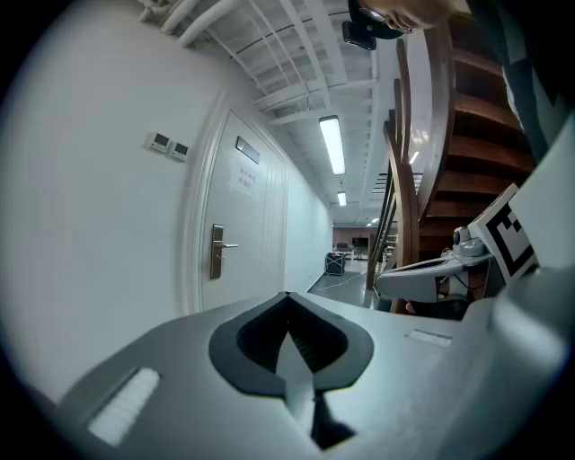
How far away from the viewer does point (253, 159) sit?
~104.6 cm

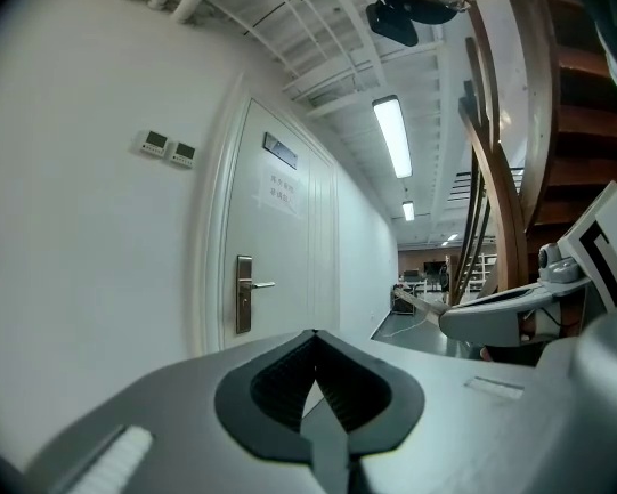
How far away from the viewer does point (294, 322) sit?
~93.0 cm

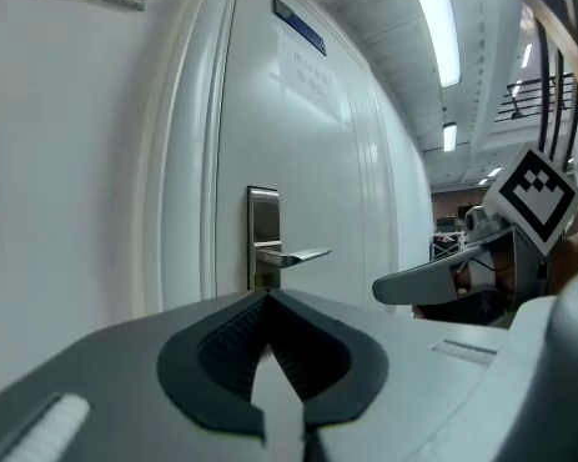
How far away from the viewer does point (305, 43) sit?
~44.8 cm

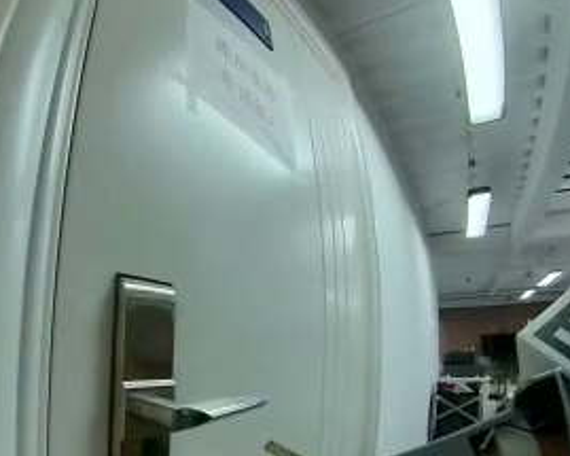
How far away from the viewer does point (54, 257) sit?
~20.5 cm

